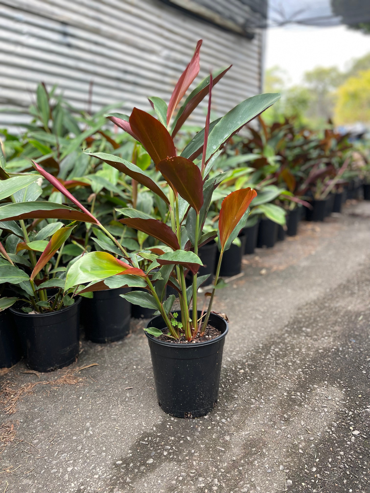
the pot rim at (188, 345) distance to camera:
1.2 m
sensor-to-green leaf at (237, 120) distance:
1.1 m
distance camera to the black plastic nursery pot at (187, 370):
1.2 m
measured distance the green leaf at (237, 120) to the pot rim at (188, 345):
0.5 m
camera-to-potted ginger plant at (176, 242) distance:
1.1 m
depth to pixel (338, 364):
1.5 m
